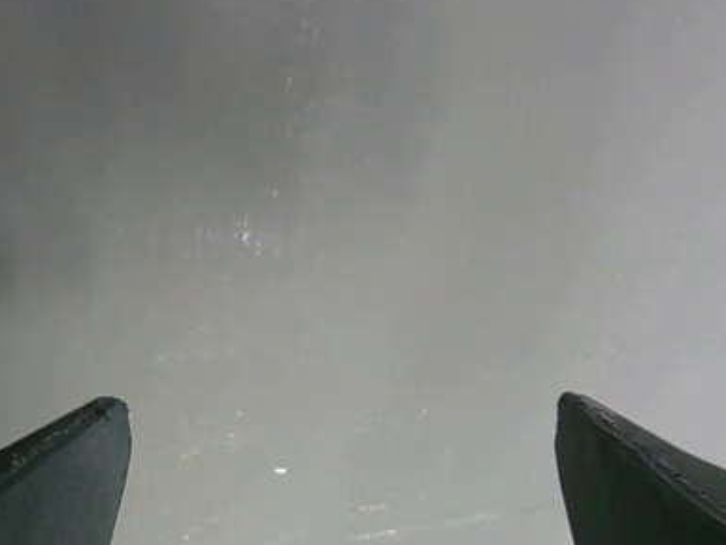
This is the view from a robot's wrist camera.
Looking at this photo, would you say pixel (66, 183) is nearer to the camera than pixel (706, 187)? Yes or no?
Yes.
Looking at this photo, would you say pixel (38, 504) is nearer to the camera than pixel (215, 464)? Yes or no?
Yes.
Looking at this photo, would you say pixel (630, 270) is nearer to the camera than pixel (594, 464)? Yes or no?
No.
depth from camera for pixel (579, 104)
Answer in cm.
20.7 cm.
